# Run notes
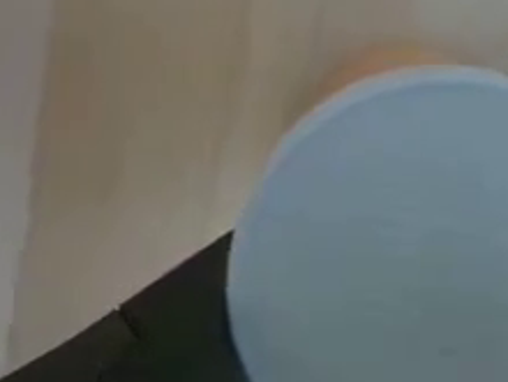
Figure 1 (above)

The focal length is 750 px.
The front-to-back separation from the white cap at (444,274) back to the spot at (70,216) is 7.0 centimeters.
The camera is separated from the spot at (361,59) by 13.7 centimeters.
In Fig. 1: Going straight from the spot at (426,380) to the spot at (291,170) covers 2.7 centimeters.
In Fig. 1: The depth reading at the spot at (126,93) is 14.1 centimeters.
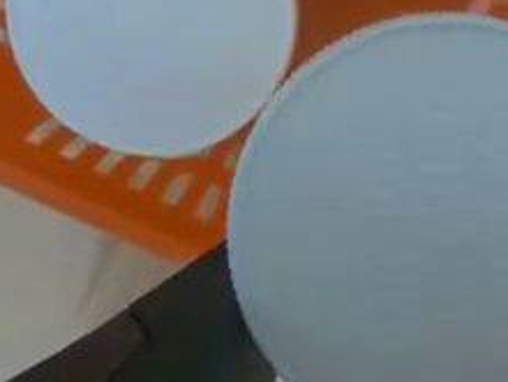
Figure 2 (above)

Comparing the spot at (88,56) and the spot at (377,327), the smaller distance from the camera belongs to the spot at (377,327).
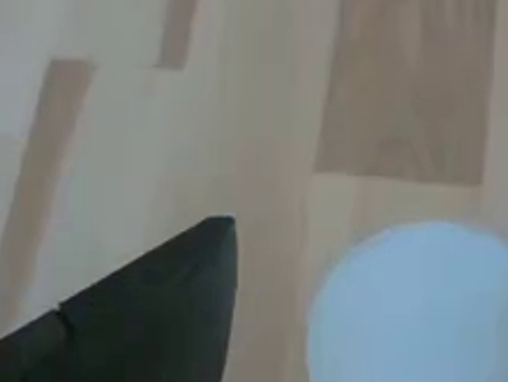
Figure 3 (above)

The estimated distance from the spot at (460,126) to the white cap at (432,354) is 9.1 centimeters.
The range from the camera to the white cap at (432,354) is 13.0 centimeters.
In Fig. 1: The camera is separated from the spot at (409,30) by 13.6 centimeters.
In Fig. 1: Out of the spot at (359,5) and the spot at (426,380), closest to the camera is the spot at (426,380).
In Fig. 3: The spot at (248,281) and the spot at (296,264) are 1.4 centimeters apart.
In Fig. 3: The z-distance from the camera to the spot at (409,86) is 20.9 centimeters.
